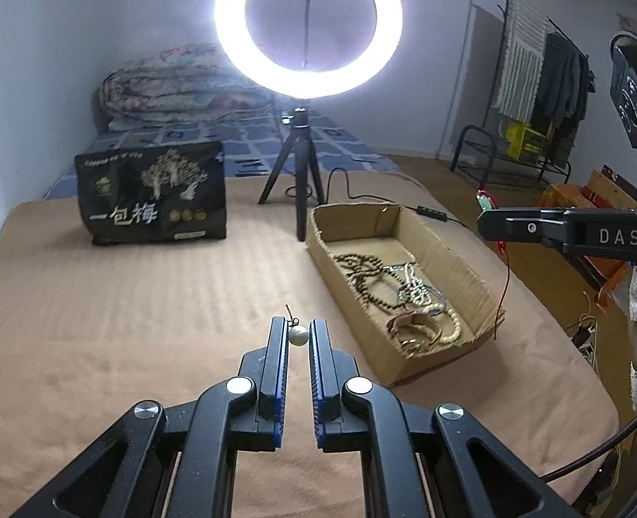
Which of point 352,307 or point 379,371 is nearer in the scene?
point 379,371

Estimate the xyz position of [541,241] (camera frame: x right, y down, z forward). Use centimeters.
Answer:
(11.6, -0.8, 12.3)

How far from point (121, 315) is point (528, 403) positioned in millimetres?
507

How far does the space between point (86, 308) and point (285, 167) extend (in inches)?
22.06

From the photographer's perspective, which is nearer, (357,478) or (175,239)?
(357,478)

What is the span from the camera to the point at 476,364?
1.031ft

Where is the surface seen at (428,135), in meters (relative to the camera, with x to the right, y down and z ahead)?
(0.836, -0.907, 1.986)

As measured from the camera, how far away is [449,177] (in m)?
1.835

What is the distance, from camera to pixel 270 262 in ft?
1.352

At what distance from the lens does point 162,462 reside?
5.3 centimetres

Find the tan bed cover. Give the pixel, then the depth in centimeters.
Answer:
[149, 314], 30.4 centimeters

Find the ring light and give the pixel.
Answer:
(308,23)

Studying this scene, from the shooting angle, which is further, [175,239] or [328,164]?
[328,164]

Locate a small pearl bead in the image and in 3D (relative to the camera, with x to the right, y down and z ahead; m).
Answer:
(298, 335), at (-0.008, 0.031, 0.121)

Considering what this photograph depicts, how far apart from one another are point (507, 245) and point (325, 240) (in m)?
1.210

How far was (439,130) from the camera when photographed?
6.509 feet

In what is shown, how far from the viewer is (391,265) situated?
0.434 metres

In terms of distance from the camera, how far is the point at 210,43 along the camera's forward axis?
0.871 meters

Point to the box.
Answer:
(333, 256)

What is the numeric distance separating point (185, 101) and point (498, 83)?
1831 millimetres

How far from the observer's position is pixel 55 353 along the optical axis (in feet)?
0.736
